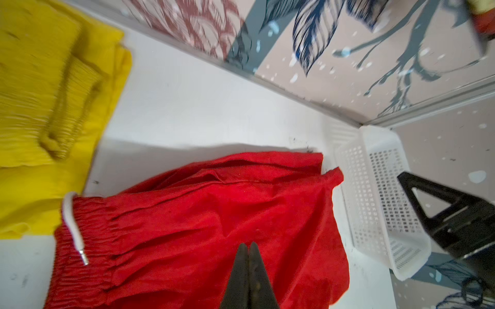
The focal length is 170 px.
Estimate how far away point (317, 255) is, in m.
0.398
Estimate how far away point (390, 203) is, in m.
0.592
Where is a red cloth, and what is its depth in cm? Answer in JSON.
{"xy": [164, 234], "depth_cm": 22.6}
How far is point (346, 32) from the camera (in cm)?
38.2
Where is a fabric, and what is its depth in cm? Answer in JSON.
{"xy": [64, 175], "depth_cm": 21.3}
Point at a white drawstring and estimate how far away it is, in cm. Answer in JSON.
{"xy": [67, 216], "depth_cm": 16.4}
